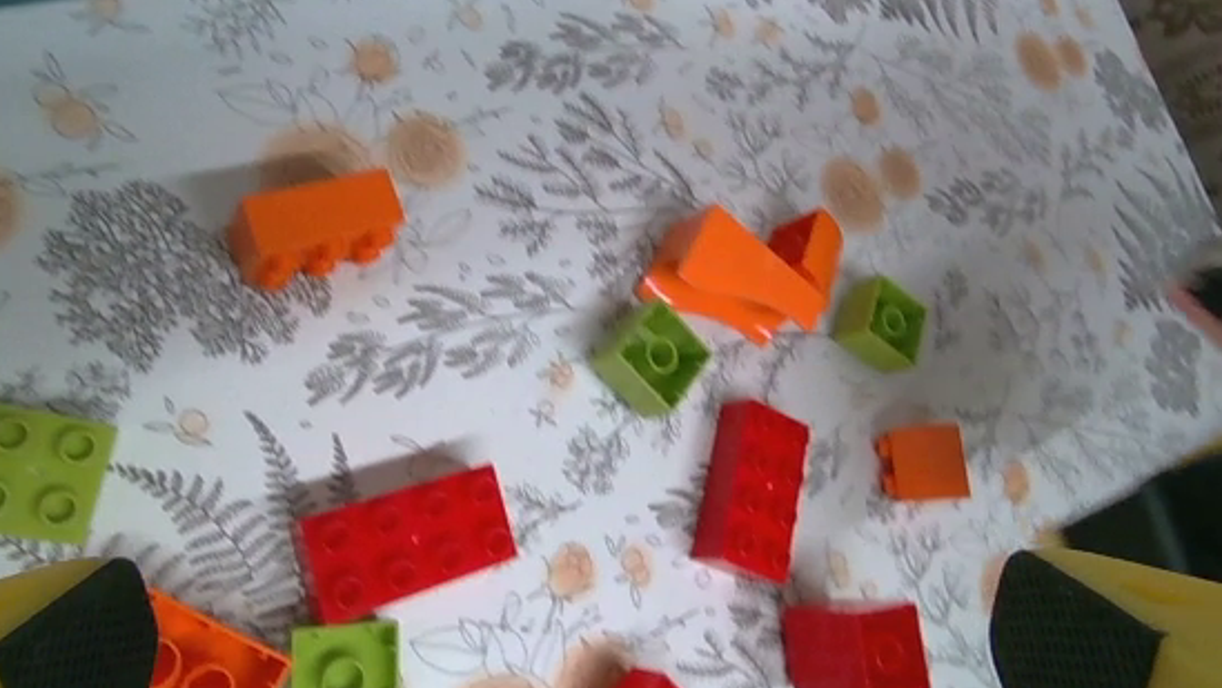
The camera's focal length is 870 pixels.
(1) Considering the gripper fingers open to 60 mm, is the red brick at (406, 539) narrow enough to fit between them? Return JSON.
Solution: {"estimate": true}
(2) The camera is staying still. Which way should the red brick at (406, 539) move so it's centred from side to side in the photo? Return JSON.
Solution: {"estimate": "right"}
